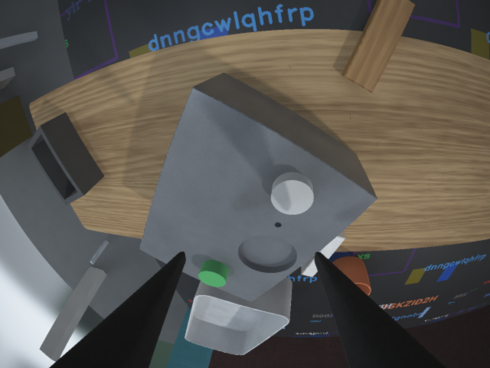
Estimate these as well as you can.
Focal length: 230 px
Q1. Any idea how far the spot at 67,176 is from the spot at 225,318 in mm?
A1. 360

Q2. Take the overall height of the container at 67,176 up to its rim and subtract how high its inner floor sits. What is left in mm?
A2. 33

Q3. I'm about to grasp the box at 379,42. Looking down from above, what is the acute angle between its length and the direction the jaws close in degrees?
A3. 69

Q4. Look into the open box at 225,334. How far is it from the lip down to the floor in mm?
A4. 55

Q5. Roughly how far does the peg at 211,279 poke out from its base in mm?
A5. 12

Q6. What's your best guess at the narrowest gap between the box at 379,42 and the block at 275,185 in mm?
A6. 44

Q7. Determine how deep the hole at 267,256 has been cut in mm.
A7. 6

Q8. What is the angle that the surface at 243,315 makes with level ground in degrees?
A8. 0

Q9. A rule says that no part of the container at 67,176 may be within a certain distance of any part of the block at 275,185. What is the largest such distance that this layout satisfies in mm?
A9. 86

